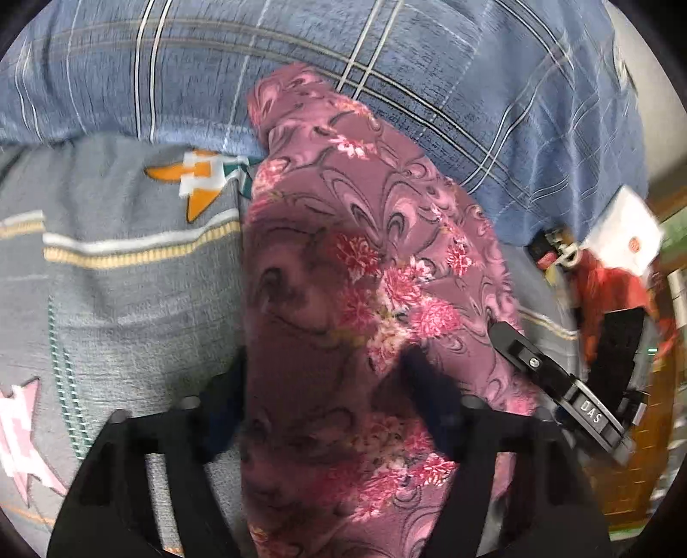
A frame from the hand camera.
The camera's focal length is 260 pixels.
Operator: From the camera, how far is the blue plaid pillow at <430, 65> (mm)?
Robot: 157
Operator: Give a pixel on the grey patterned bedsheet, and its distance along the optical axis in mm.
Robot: <125, 301>, 93 mm
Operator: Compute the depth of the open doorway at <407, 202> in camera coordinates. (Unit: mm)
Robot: open doorway not found
